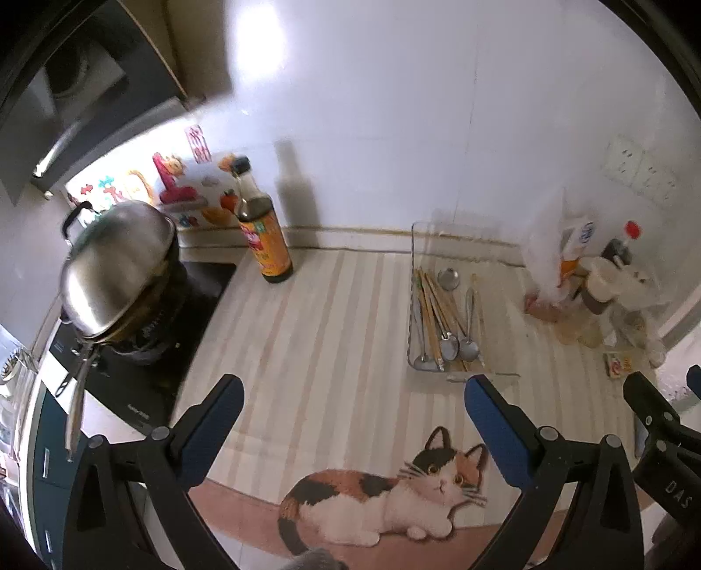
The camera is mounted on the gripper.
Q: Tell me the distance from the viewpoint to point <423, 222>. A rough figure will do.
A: Around 47 centimetres
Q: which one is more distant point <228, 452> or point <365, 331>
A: Point <365, 331>
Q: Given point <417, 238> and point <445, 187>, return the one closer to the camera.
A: Point <445, 187>
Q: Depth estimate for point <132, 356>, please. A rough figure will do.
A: Around 39 centimetres
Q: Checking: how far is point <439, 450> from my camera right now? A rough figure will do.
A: Around 31 centimetres
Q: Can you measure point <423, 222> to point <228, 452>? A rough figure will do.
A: Around 51 centimetres
